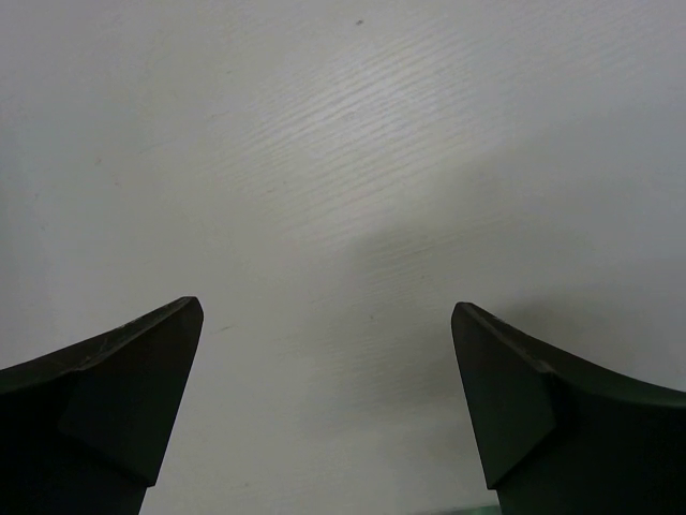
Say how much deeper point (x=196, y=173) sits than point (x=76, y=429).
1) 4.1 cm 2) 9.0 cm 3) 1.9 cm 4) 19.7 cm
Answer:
4) 19.7 cm
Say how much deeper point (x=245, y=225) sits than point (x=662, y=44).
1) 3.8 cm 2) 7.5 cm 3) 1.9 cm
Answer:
2) 7.5 cm
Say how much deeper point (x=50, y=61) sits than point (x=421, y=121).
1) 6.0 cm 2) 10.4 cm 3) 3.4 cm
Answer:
1) 6.0 cm
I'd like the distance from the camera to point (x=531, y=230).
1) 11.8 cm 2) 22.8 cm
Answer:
2) 22.8 cm
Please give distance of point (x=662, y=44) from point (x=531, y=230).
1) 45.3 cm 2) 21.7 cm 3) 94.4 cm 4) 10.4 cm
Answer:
4) 10.4 cm
